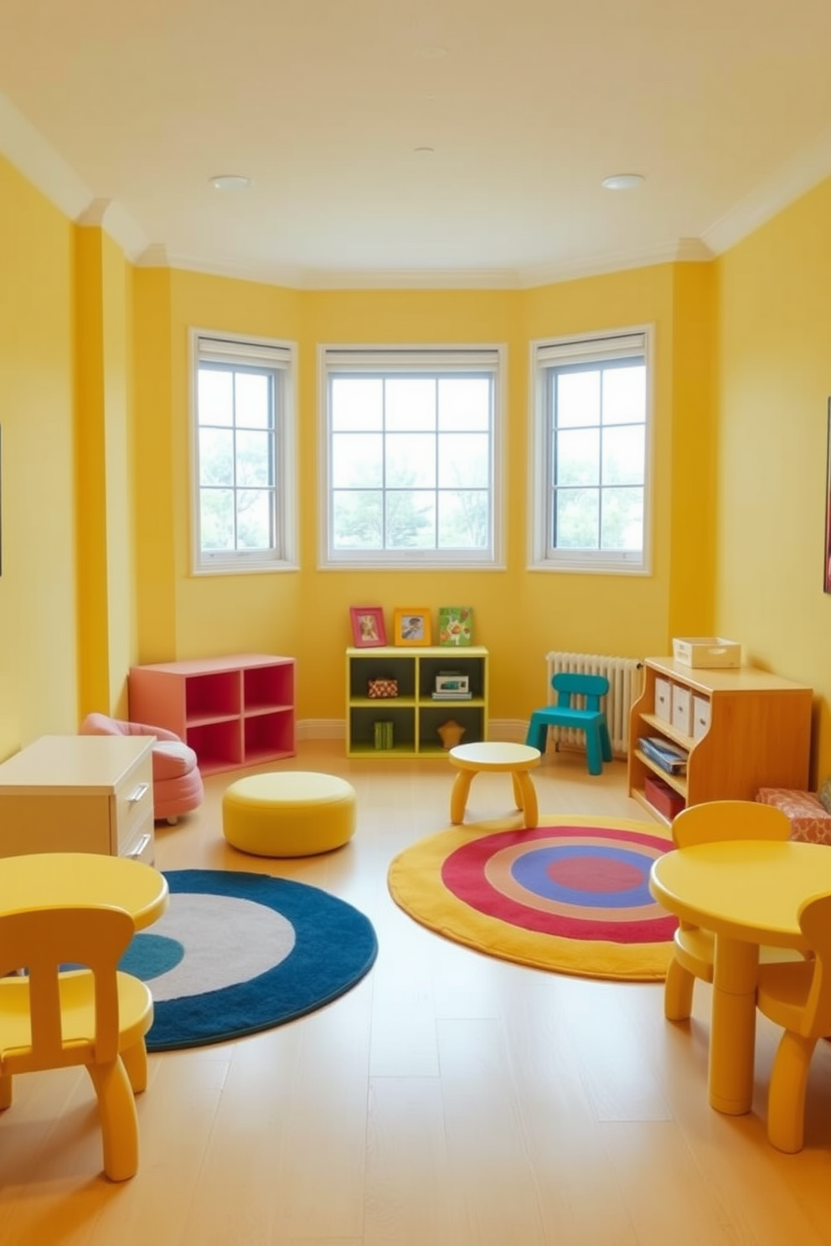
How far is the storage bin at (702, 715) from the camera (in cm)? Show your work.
Endpoints: (700, 696), (699, 740)
True size: about 19.3 cm
Apparent size = sqrt((700 - 699)^2 + (740 - 696)^2) = 44 px
Focal length: about 1090 px
Distance from the camera = focal length * true size / apparent size = 1090 * 19.3 / 44 = 478.1 cm
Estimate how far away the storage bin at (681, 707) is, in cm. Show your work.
Endpoints: (682, 687), (682, 735)
True size: about 22.0 cm
Apparent size = 735 - 687 = 48 px
Distance from the camera = focal length * true size / apparent size = 1090 * 22.0 / 48 = 499.6 cm
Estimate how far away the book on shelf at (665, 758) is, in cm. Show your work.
Endpoints: (638, 739), (685, 771)
True size: about 26.9 cm
Apparent size = sqrt((685 - 638)^2 + (771 - 739)^2) = 57 px
Distance from the camera = focal length * true size / apparent size = 1090 * 26.9 / 57 = 514.4 cm
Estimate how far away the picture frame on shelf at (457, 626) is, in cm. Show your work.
Endpoints: (456, 605), (455, 647)
True size: about 25.3 cm
Apparent size = sqrt((456 - 455)^2 + (647 - 605)^2) = 42 px
Distance from the camera = focal length * true size / apparent size = 1090 * 25.3 / 42 = 656.6 cm
